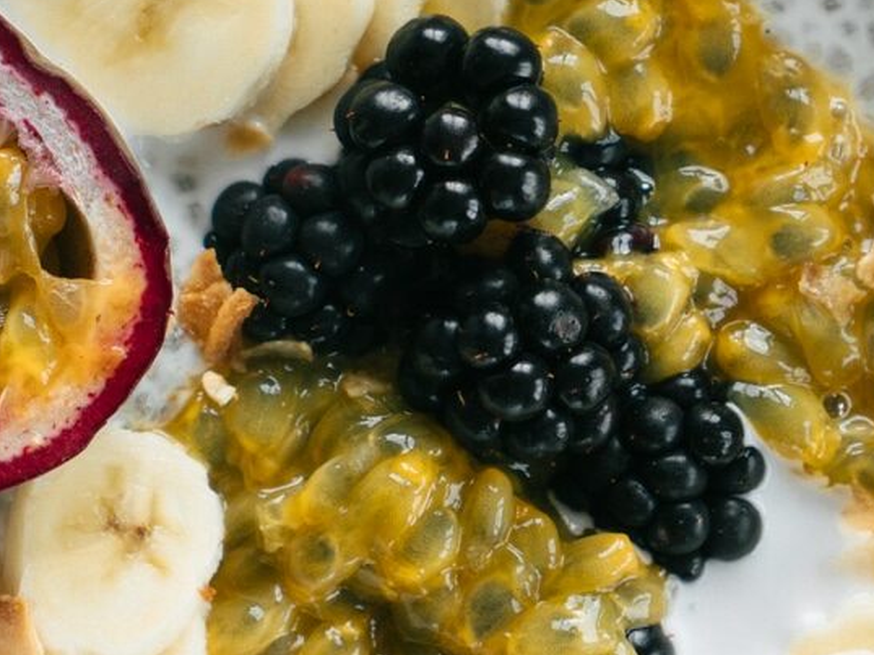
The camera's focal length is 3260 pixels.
Q: how wide would u say the black blackberry at pixel (523, 358) is
A: 0.019 m
Q: From the camera, how far is the black blackberry at pixel (523, 358)?
A: 0.288 m
